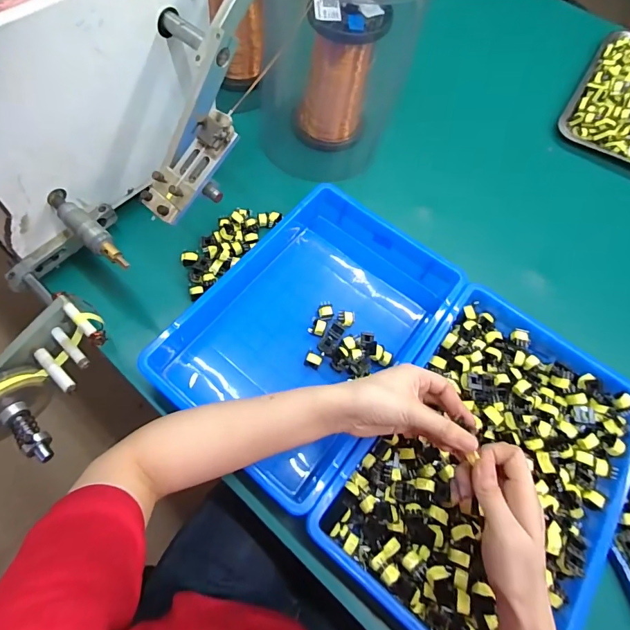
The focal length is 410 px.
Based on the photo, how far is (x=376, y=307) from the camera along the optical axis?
58.8 cm

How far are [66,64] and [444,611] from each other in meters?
0.646

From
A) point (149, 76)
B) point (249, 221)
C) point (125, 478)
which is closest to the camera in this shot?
point (125, 478)

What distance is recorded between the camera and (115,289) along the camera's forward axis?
1.808 feet

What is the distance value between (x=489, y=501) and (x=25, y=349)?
1.631 feet

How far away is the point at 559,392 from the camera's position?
1.758 feet

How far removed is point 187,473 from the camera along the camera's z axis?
0.369m

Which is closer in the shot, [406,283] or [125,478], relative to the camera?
[125,478]

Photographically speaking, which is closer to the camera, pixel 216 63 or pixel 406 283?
pixel 216 63

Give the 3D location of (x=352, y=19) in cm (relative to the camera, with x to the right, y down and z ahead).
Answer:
(4.7, -39.8, 52.6)

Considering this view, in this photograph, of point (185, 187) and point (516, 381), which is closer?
point (185, 187)

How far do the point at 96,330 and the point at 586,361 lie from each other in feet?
1.926

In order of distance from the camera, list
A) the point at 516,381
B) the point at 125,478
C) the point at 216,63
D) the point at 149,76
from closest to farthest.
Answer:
the point at 125,478 → the point at 216,63 → the point at 149,76 → the point at 516,381

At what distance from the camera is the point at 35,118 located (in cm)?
37.7

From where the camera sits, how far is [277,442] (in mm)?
389

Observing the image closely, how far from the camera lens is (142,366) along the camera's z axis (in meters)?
0.447

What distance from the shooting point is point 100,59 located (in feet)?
1.289

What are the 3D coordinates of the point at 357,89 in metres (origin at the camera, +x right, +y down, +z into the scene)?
(0.065, -0.366, 0.644)

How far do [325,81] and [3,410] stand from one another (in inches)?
24.49

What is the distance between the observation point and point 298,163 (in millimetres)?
686

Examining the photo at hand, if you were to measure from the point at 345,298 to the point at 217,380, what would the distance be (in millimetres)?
215

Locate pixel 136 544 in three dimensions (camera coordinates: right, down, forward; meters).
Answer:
(-0.134, 0.169, 0.303)

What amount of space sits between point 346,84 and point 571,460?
58.2 cm
